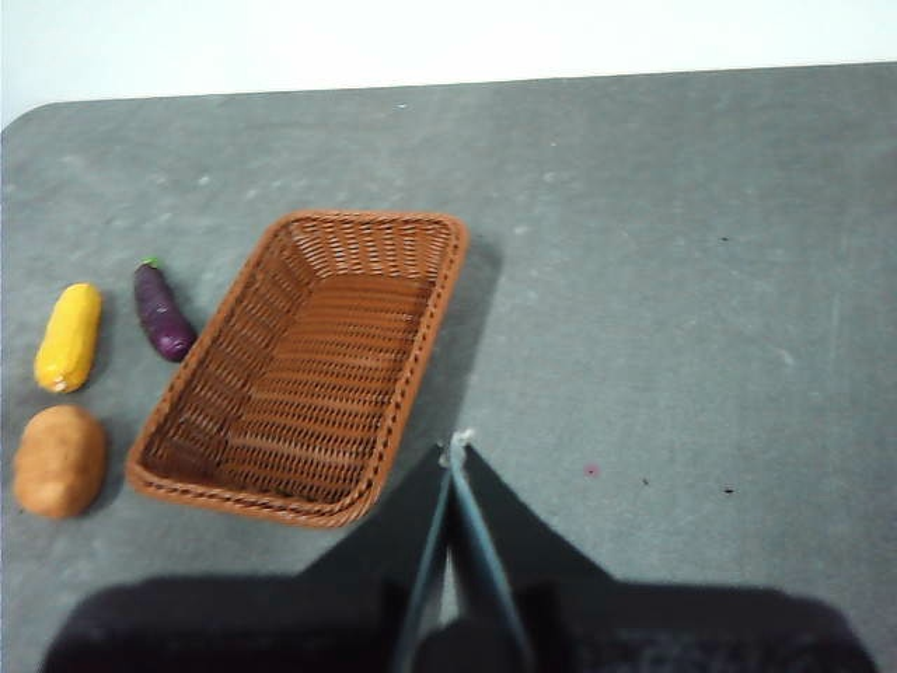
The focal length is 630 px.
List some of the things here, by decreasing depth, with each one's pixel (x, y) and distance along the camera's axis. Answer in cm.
- purple eggplant: [160, 317], 56.3 cm
- yellow corn cob: [65, 356], 55.8 cm
- brown wicker basket: [293, 404], 50.7 cm
- brown potato: [60, 459], 46.7 cm

